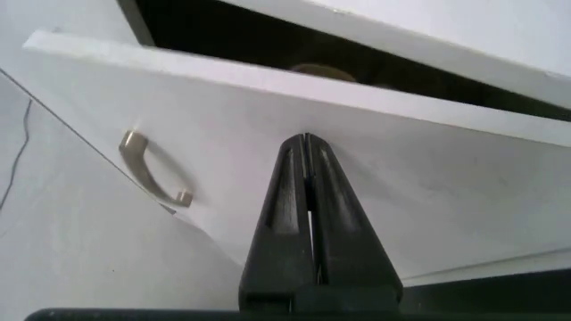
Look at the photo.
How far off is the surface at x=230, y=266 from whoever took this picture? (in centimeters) 85.4
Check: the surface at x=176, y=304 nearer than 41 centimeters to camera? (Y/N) N
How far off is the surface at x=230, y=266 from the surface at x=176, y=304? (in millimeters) 180
